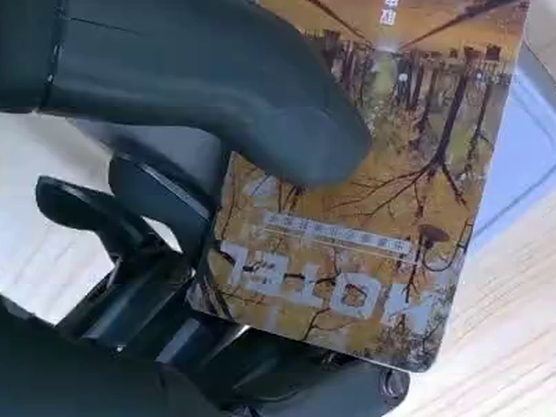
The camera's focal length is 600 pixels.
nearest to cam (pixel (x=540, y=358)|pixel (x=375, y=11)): Pixel (x=375, y=11).
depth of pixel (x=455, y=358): 0.22 m.
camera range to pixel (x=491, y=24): 0.12 m.
